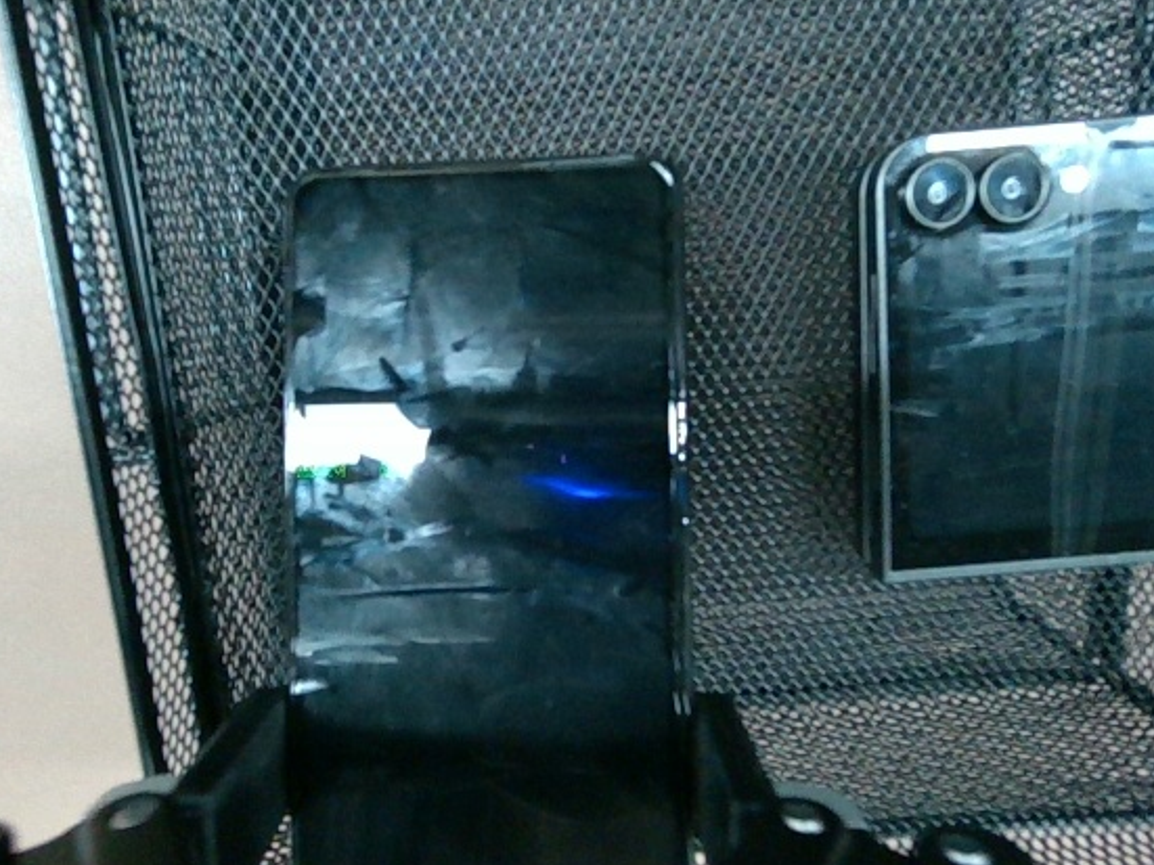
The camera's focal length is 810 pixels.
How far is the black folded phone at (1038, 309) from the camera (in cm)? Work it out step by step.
True span ≈ 8.2 cm
Endpoints: (1038, 126), (1038, 568)
Span in pixels = 568 - 126 = 442 px
Distance = focal length × true span / span in pixels = 810 × 8.2 / 442 = 15.0 cm
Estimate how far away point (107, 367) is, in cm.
14.9
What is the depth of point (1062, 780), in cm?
19.7
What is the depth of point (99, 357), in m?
0.147
